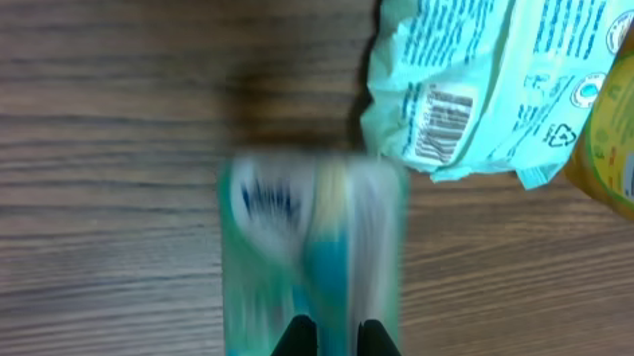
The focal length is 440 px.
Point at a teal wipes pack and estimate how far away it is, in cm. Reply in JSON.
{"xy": [508, 12], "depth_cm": 12.2}
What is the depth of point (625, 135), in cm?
13.6
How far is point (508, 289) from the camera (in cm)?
20.7
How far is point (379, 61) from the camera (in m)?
0.132
